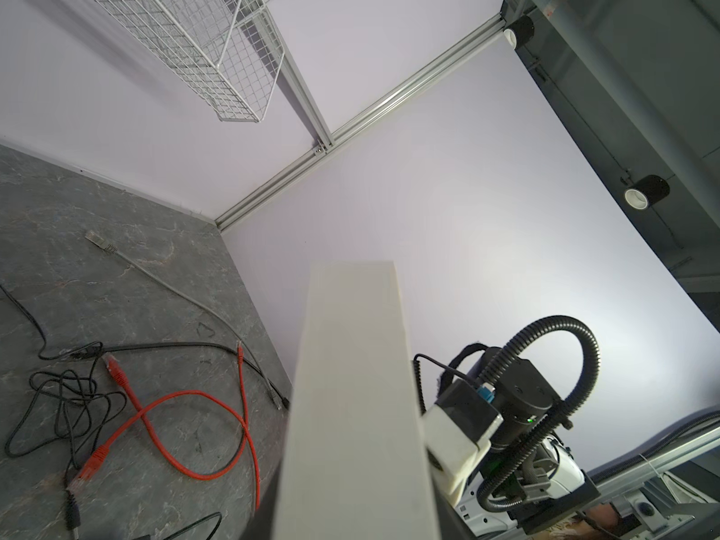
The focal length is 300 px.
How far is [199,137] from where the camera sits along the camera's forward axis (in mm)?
610

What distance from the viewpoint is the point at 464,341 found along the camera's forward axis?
0.810 meters

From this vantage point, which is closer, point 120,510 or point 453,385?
point 453,385

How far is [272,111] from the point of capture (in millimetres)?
667

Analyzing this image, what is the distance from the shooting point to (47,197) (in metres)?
0.406

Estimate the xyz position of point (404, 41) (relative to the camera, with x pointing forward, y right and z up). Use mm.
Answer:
(707, 102, 498)

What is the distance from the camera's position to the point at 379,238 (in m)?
0.857

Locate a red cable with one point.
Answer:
(163, 451)

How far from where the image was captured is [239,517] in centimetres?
7.9

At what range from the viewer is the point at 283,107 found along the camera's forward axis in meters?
0.677

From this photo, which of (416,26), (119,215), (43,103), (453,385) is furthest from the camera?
(416,26)

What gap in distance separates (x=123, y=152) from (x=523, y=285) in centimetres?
91.9

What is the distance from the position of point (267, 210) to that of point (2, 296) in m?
0.634

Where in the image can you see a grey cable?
(98, 240)

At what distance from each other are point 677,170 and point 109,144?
102.79 inches

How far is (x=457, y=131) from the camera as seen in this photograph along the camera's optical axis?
844mm

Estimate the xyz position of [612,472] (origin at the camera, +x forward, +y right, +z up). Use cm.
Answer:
(71.1, 56.0, -42.1)

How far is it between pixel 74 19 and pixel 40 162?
0.652 feet

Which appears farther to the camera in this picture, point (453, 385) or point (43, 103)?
point (43, 103)
